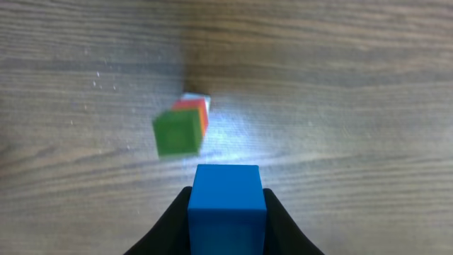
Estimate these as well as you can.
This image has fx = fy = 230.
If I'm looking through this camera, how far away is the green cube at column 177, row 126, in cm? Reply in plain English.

The camera sees the green cube at column 177, row 126 at a depth of 14.1 centimetres.

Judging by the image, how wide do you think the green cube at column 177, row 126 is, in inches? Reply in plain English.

To fit around the green cube at column 177, row 126, the fingers should spread 1.1 inches.

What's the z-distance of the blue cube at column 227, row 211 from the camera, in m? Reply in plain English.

The range from the camera to the blue cube at column 227, row 211 is 0.081 metres.

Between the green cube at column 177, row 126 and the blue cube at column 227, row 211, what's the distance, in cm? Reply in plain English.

The 3D distance between the green cube at column 177, row 126 and the blue cube at column 227, row 211 comes to 7.4 centimetres.

